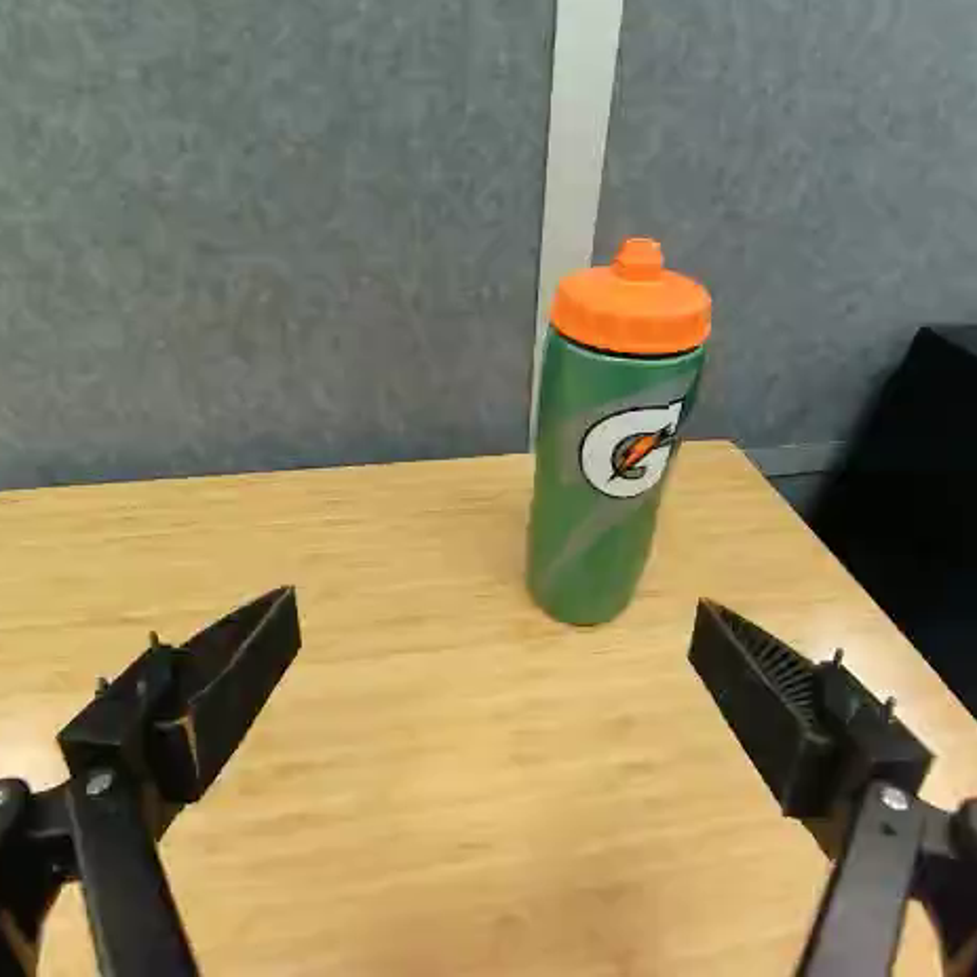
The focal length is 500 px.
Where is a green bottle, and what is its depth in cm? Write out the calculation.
Pixel: (600, 482)
Endpoints: (539, 418), (678, 444)
Size in the image = sqrt((678 - 539)^2 + (444 - 418)^2) = 141 px
Real size ≈ 6.7 cm
Depth = focal length * real size / size in the image = 500 * 6.7 / 141 = 23.8 cm
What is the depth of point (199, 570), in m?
0.349
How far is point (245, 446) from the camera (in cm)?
44.8
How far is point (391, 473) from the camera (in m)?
0.433
